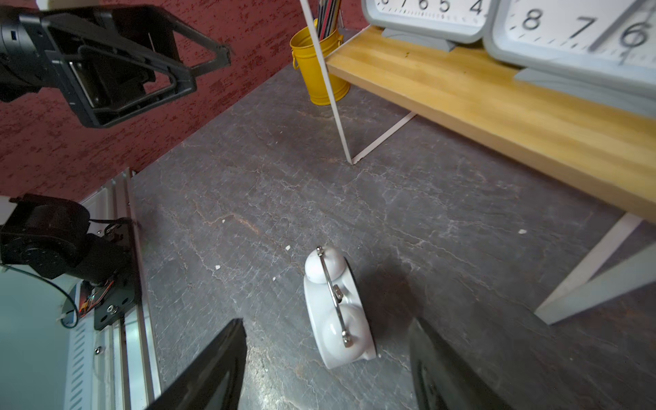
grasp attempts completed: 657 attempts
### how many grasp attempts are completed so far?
657 grasp attempts are completed.

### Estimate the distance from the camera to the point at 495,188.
0.292 metres.

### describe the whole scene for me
A dark grey, stone-look surface has a small white object with two rounded domes and a metal bar standing between black gripper fingers. At the upper right, two clocks rest on a wooden shelf with white metal legs, and a yellow bucket holding pencil-like sticks is behind it. On the left there is black robot hardware, including an open-framed gripper, in front of a dark red wall.

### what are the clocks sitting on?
a wooden shelf

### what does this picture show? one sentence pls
A wrist-camera view of a dark grey surface with a white double-domed object near the gripper, a wooden shelf holding clocks, a yellow bucket and other black robot parts on the left.

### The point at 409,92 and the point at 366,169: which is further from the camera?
The point at 366,169.

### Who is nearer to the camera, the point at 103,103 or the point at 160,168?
The point at 103,103.

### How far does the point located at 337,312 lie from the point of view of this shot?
0.173 metres.

